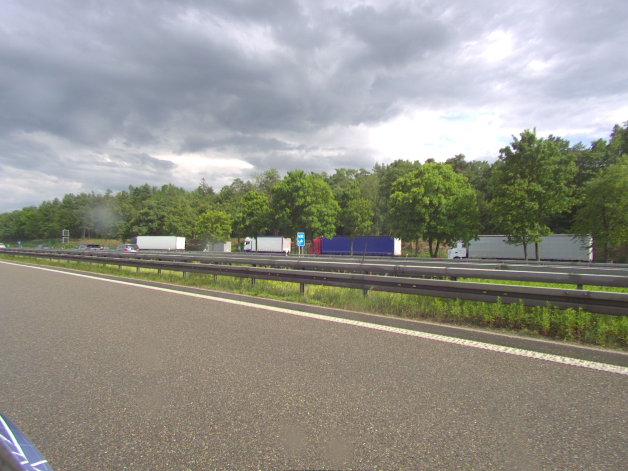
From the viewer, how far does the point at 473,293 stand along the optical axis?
667 cm

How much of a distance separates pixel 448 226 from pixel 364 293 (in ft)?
97.8

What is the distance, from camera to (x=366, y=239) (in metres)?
62.3

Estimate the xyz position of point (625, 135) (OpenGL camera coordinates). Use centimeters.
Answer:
(4870, 1518, -6076)

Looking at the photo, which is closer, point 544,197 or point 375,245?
point 544,197

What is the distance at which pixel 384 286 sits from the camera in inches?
312

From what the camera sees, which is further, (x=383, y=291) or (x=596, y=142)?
(x=596, y=142)

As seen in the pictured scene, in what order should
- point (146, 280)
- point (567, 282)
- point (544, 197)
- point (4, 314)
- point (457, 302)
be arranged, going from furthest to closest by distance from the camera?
point (544, 197) → point (146, 280) → point (4, 314) → point (457, 302) → point (567, 282)

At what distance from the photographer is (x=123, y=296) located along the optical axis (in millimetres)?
10568

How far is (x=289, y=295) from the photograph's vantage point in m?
9.66

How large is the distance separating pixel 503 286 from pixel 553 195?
2962 centimetres

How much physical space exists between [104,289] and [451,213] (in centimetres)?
3175

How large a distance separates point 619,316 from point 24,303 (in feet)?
39.4

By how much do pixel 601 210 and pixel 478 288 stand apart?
36241 mm

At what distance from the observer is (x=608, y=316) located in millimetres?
5627

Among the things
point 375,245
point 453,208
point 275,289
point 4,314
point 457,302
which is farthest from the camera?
point 375,245

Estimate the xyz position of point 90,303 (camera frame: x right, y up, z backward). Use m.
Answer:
(-5.33, -1.59, -9.42)

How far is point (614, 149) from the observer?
66.7m

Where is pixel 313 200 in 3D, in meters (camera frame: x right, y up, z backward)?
(-0.12, 4.17, -47.70)

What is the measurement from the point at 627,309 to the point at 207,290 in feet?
32.0

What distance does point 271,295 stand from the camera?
32.7ft

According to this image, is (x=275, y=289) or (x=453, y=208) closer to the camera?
(x=275, y=289)

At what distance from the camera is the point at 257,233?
53661mm
